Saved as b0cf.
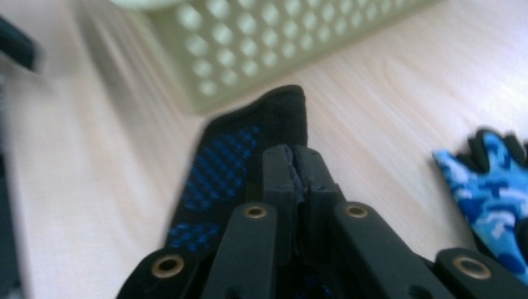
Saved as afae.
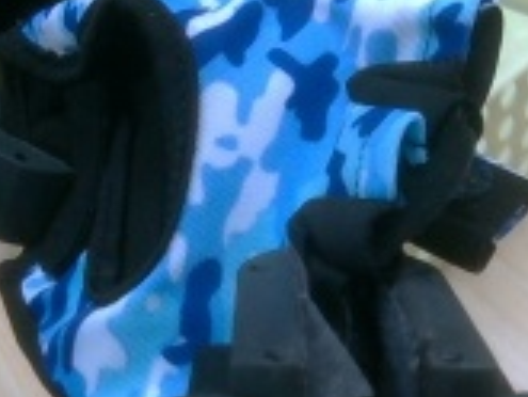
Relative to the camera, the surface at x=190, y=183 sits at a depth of 13 cm.
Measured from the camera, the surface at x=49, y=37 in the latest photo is 16 cm away.
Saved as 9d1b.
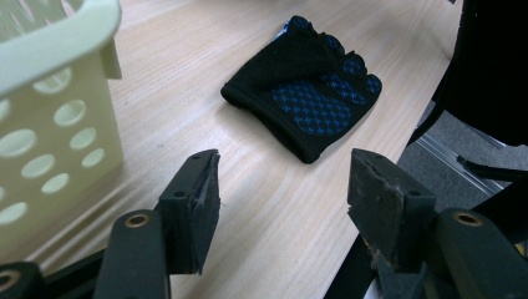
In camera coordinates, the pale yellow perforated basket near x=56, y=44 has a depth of 6 cm.
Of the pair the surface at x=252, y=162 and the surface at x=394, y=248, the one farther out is the surface at x=252, y=162.
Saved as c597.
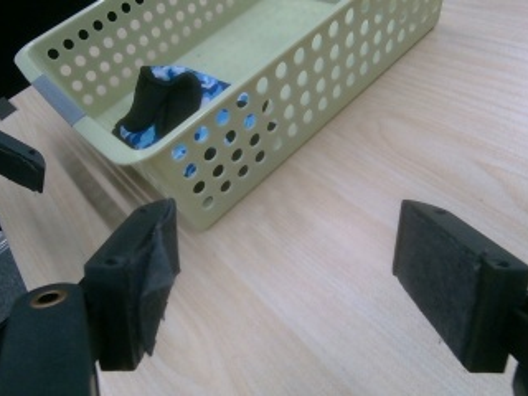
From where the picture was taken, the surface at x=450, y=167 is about 22 cm away.
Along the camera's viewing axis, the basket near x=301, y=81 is 22 cm out.
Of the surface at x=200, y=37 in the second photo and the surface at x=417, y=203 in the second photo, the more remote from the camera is the surface at x=200, y=37 in the second photo.
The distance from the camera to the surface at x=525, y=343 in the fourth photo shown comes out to 7 cm.
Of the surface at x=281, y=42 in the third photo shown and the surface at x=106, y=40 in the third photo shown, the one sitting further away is the surface at x=281, y=42 in the third photo shown.
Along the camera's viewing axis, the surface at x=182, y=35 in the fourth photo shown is 36 cm out.
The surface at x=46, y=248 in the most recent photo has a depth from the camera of 26 cm.
